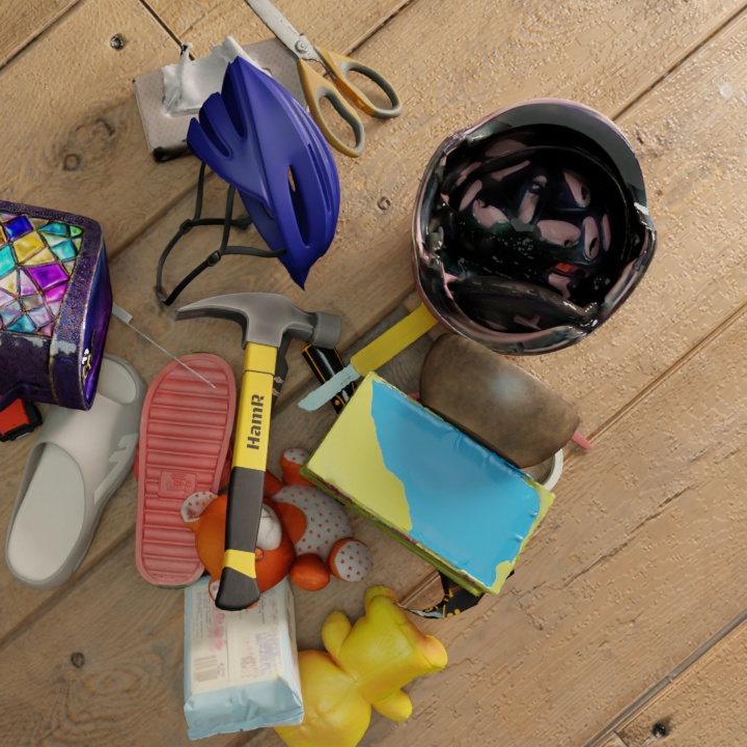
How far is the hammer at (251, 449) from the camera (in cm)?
91.6
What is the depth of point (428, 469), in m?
0.893
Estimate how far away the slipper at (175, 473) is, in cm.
100.9
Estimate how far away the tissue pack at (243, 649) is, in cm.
95.9
